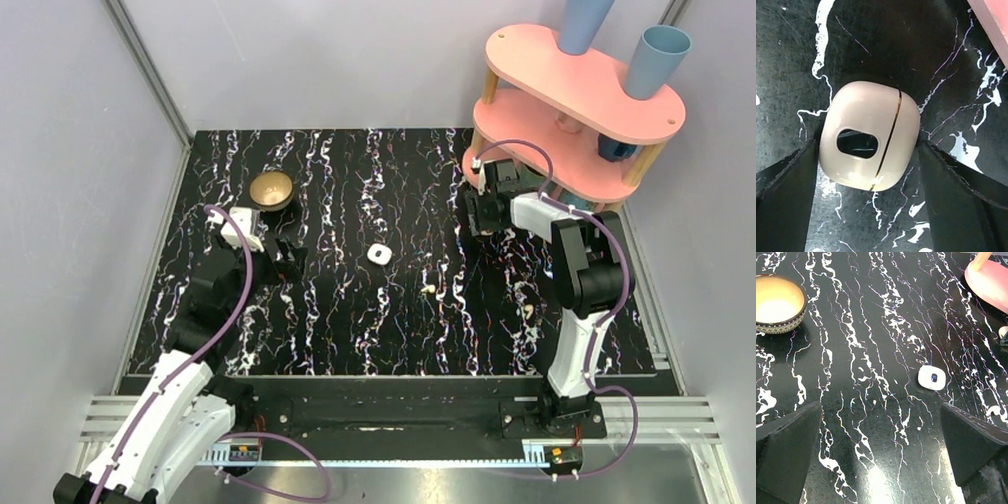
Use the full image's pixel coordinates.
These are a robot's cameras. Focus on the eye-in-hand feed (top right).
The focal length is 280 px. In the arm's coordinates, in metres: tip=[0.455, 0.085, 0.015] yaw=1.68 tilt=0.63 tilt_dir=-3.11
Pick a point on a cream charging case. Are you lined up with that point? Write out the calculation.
Cream charging case: pixel (869, 135)
Where the gripper would land if lowered straight down: (866, 144)
Error right in the picture ≈ 0.000 m
Error up in the picture ≈ 0.011 m
Picture right, in the arm's axes = (cos(yaw), sin(yaw)) = (cos(1.68), sin(1.68)) = (-0.109, 0.994)
Picture up, in the arm's axes = (-sin(yaw), cos(yaw)) = (-0.994, -0.109)
Move = error right × picture right + error up × picture up = 0.000 × (-0.109, 0.994) + 0.011 × (-0.994, -0.109) = (-0.011, -0.001) m
Target = tip + move = (0.455, 0.085) + (-0.011, -0.001) = (0.444, 0.084) m
Distance to move = √((-0.011)² + (-0.001)²) = 0.011 m
Lined up (within 0.02 m)? 0.011 < 0.02, so yes
